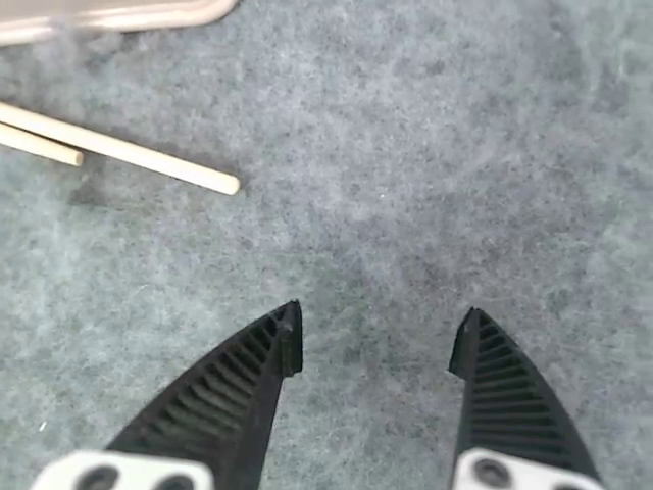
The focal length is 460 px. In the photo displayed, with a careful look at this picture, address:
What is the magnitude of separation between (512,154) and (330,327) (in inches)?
3.09

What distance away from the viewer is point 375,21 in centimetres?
14.9

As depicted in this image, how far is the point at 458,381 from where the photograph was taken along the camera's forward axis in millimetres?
139

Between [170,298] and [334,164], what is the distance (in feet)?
0.213

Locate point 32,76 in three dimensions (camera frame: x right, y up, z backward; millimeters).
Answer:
(-97, 54, -147)

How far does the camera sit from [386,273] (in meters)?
0.142

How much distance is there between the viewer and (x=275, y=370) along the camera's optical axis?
0.358ft

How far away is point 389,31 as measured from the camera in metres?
0.148

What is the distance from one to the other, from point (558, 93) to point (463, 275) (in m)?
0.065

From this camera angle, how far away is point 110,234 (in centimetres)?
14.2

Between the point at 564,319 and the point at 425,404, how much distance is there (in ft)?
0.163

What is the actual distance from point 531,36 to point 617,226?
66 millimetres

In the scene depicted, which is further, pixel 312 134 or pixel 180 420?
pixel 312 134

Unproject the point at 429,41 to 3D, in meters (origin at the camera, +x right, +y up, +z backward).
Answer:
(0.030, 0.065, -0.148)

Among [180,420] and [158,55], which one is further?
[158,55]

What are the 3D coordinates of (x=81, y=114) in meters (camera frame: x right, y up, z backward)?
(-0.081, 0.041, -0.146)

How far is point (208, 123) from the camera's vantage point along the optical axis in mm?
146

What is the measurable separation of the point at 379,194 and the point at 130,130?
0.081 m

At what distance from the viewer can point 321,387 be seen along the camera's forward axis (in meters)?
0.139

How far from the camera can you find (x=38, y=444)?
13.7cm

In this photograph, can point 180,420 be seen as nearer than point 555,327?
Yes
